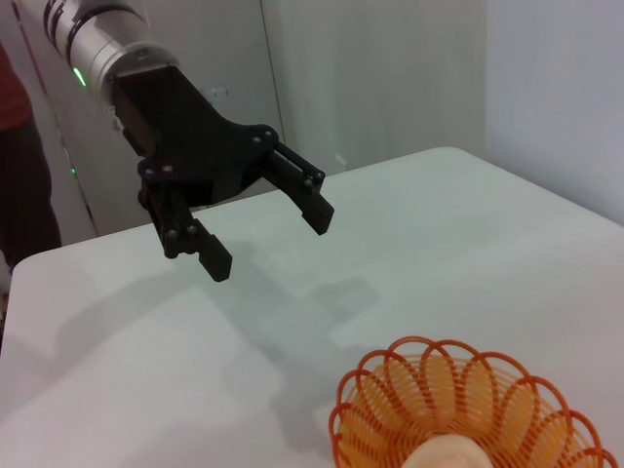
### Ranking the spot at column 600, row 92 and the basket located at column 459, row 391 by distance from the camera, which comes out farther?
the spot at column 600, row 92

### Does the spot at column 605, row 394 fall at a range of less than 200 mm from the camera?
no

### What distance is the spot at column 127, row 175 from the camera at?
1969 mm

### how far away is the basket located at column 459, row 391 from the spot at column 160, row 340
273 mm

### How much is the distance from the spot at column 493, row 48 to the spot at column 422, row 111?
265 mm

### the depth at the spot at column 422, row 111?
1077 mm

